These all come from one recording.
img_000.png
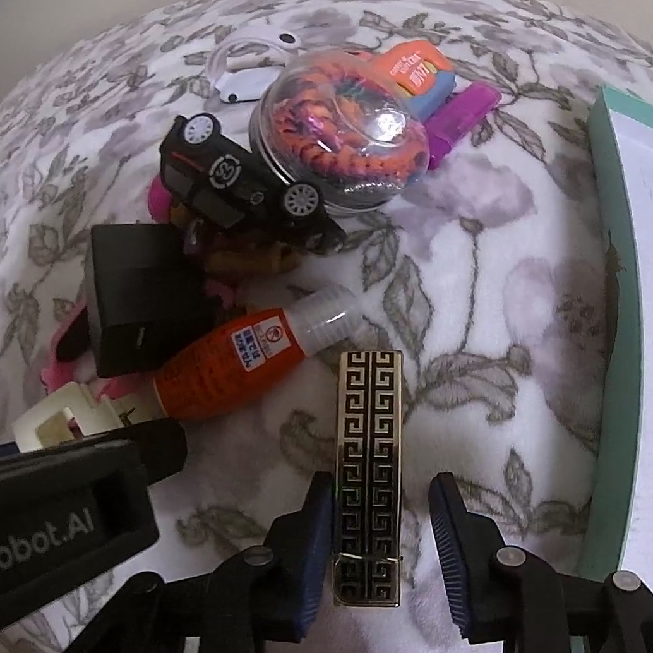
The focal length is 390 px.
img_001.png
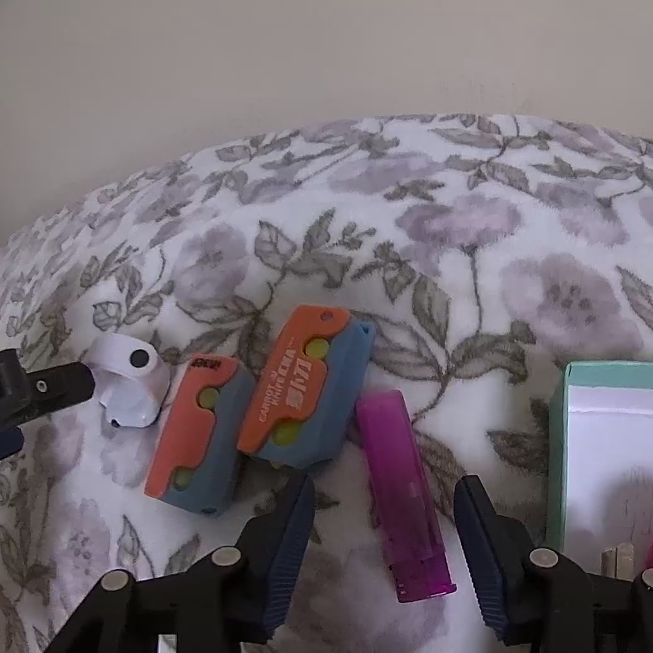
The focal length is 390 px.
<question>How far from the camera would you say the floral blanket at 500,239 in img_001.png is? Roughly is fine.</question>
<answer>Depth: 8 inches.</answer>
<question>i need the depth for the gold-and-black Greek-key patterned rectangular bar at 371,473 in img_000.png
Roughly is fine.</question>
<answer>4 inches or so.</answer>
